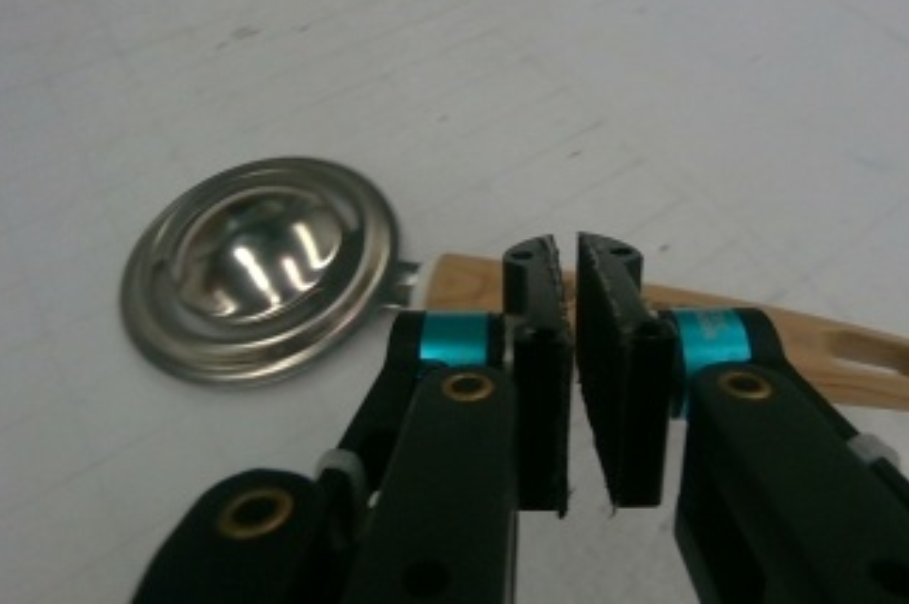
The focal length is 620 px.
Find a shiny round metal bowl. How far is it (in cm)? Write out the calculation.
Position in the image: (263, 258)
Edge pixels: (143, 349), (375, 189)
Apparent span = √((375 − 143)² + (349 − 189)²) = 282 px
Physical span ≈ 7.2 cm
Depth = focal length × physical span / apparent span = 620 × 7.2 / 282 = 15.8 cm
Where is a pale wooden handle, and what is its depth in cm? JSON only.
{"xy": [870, 368], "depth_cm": 13.3}
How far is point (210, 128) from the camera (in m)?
0.19
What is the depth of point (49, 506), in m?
0.13
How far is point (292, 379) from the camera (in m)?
0.15
